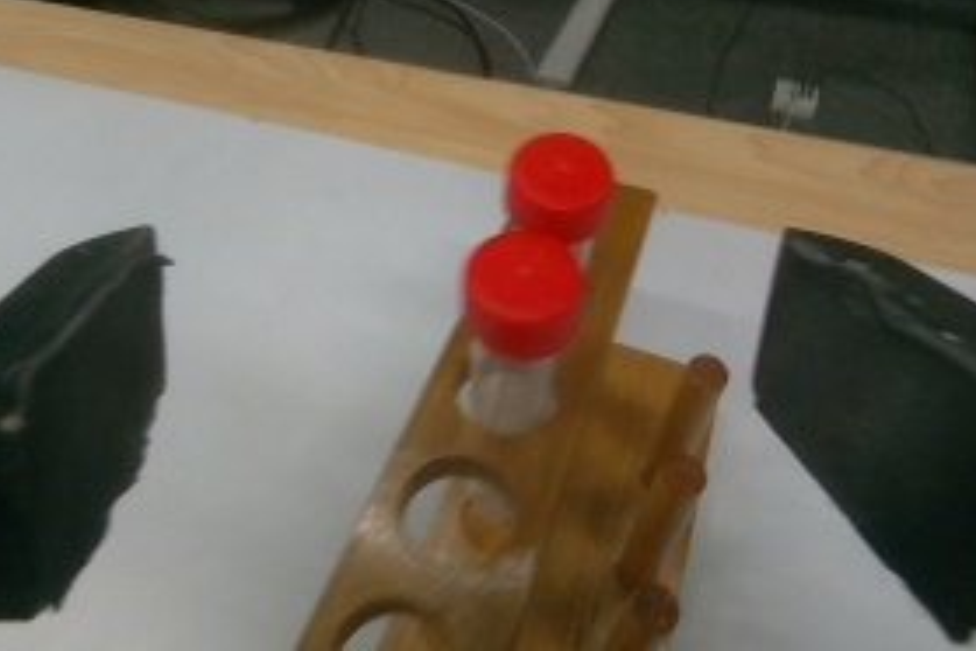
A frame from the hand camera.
Edge to edge, the red cap @ (526, 278) spans 0.019 m.
The range from the camera to the red cap @ (526, 278) is 0.129 m.
